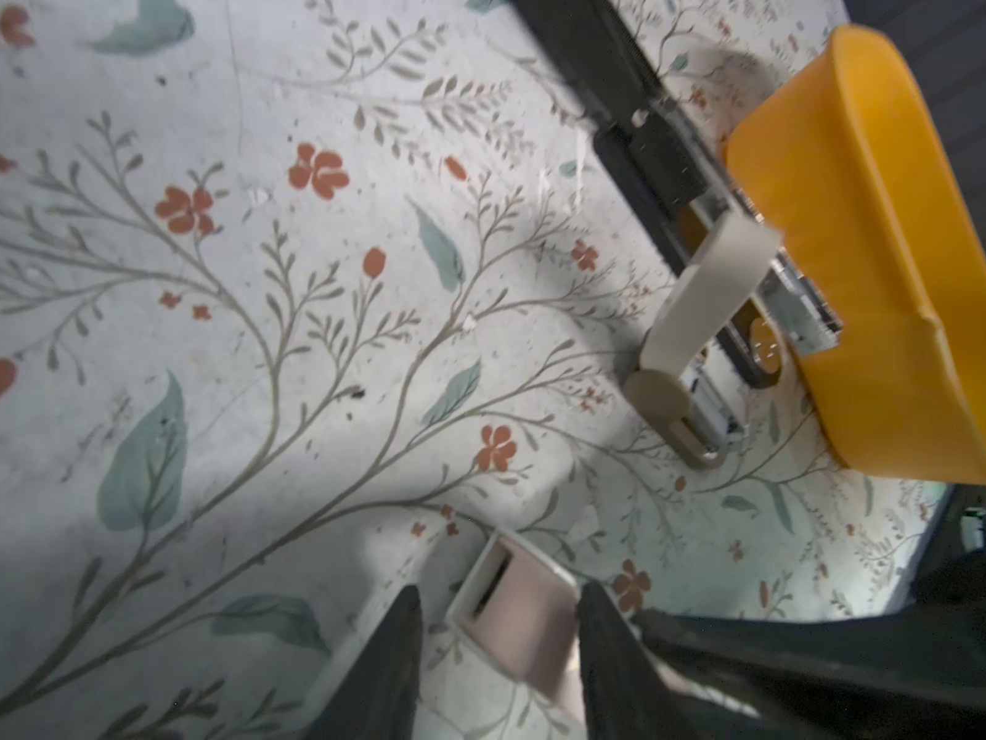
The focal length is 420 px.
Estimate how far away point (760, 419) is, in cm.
22.3
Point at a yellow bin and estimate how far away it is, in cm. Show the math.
Location: (837, 158)
Opposite edges: (805, 68), (955, 482)
Apparent size = √((955 − 805)² + (482 − 68)²) = 440 px
True size ≈ 21.1 cm
Distance = focal length × true size / apparent size = 420 × 21.1 / 440 = 20.1 cm
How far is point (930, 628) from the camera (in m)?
0.084
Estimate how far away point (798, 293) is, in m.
0.192
